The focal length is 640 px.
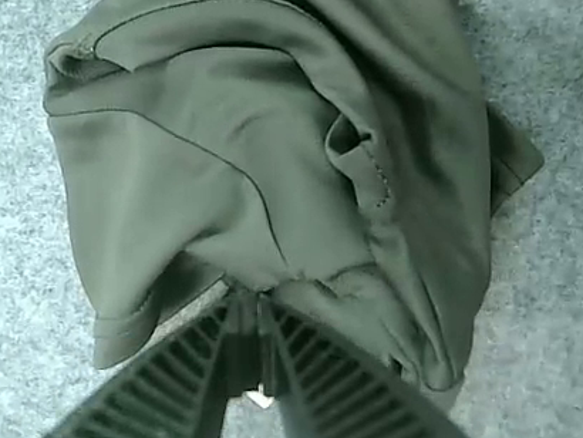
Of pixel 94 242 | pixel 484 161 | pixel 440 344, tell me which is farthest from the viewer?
pixel 94 242

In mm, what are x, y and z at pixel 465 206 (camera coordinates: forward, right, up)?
(208, 56, 4)

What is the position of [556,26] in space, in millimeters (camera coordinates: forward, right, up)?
(236, 98, 71)

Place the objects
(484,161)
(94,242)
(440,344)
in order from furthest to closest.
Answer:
(94,242) > (484,161) > (440,344)

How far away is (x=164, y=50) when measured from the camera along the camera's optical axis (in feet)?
0.699

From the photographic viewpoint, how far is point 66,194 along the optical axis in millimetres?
262

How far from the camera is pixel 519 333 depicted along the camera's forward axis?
25.3 centimetres

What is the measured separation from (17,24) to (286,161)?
135 millimetres

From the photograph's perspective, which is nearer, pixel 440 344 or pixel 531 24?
pixel 440 344

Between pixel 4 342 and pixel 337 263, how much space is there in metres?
0.165

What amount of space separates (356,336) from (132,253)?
0.081m

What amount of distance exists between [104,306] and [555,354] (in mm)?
173

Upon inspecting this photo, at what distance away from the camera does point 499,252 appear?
25.0cm

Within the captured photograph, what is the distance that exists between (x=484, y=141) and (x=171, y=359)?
5.47 inches

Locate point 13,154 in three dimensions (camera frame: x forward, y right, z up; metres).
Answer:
(0.265, -0.114, 0.027)

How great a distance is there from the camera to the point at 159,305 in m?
0.232

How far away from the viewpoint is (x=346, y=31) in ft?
0.684

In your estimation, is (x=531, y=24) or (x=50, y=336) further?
(x=50, y=336)

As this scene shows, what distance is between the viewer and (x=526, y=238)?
24.8 centimetres

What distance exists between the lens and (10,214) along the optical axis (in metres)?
0.269

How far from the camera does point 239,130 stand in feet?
0.681

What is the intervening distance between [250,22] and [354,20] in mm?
34

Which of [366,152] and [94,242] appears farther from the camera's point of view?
[94,242]
